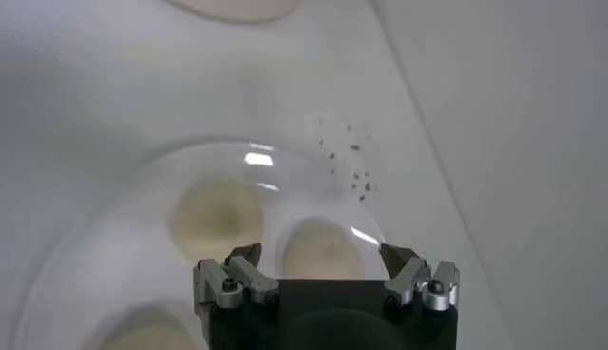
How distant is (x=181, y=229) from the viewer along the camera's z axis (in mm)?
276

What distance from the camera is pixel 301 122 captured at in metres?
0.362

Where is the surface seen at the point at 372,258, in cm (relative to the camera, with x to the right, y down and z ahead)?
(7.2, 8.9, 34.0)

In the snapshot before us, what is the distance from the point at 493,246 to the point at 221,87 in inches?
15.78

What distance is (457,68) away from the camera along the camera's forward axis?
0.457 metres

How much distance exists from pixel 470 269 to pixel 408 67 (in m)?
0.293

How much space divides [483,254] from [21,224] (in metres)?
0.485

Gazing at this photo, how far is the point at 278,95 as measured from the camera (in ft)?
1.182

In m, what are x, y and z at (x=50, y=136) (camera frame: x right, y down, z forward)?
(-0.218, -0.034, 0.262)

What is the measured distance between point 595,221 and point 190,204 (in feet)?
1.320

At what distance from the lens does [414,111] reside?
1.429 feet

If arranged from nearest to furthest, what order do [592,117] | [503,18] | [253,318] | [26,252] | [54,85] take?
[253,318] → [26,252] → [54,85] → [592,117] → [503,18]

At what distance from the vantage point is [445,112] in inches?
18.01

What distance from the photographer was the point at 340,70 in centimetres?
40.6

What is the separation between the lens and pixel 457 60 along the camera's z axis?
0.455m

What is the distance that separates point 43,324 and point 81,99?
0.607 ft

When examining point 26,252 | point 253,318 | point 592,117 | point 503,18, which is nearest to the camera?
point 253,318

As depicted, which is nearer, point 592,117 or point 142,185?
point 142,185

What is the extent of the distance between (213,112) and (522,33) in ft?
1.223

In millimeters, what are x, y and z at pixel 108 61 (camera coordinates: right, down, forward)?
(-192, -111, 297)

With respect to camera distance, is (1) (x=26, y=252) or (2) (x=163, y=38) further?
(2) (x=163, y=38)

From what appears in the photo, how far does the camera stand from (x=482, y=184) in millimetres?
430

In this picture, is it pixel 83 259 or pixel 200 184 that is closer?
pixel 83 259
